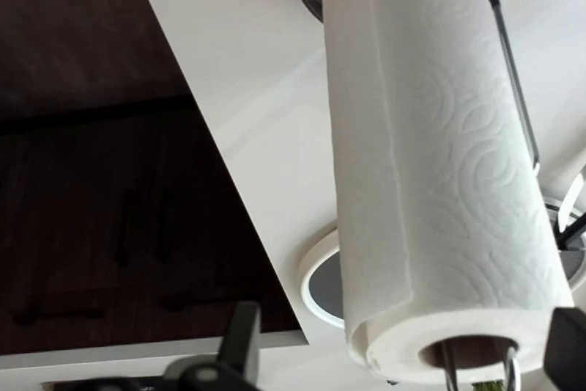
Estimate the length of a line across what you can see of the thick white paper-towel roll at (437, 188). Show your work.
True size: about 9.0 cm
Opposite edges: (337, 195), (538, 182)
Apparent size = sqrt((538 - 337)^2 + (195 - 182)^2) = 201 px
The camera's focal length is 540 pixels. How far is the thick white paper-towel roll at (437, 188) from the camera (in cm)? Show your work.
Distance = focal length * true size / apparent size = 540 * 9.0 / 201 = 24.2 cm
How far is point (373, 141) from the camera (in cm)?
24.7
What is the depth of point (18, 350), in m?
1.339
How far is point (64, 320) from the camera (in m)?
1.358
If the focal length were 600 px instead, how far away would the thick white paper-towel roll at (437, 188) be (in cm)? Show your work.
Distance = focal length * true size / apparent size = 600 * 9.0 / 201 = 26.9 cm
